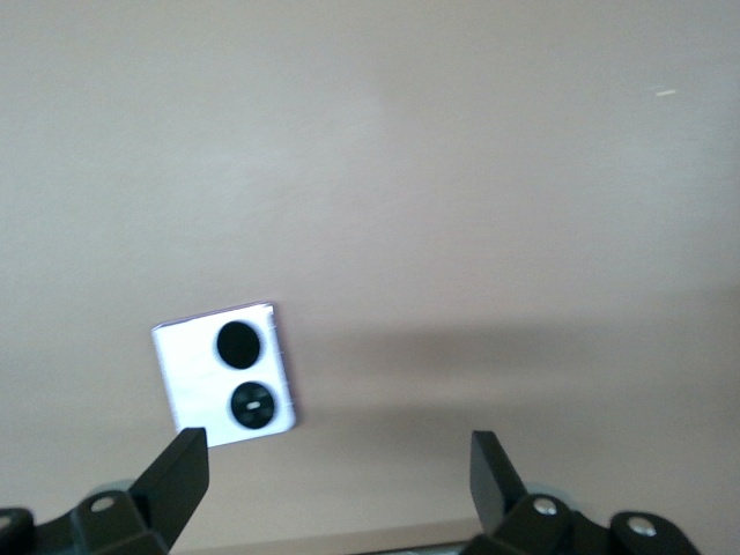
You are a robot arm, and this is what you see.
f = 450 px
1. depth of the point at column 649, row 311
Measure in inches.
12.0in
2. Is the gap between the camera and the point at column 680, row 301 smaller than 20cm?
Nope
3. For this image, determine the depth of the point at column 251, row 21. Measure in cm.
29.1cm
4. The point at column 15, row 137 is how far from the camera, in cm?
29.3cm
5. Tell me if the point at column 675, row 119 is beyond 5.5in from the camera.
Yep
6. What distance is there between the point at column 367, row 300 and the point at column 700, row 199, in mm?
236mm
